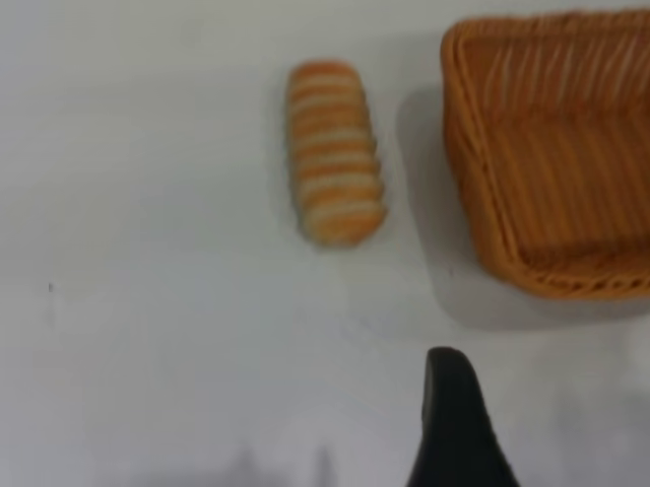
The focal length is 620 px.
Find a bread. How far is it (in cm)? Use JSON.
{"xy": [335, 164], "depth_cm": 43.3}
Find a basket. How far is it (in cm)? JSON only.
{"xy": [546, 93], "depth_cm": 48.9}
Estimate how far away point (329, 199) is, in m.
0.423
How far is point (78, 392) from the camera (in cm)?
39.1
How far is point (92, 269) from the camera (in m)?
0.420
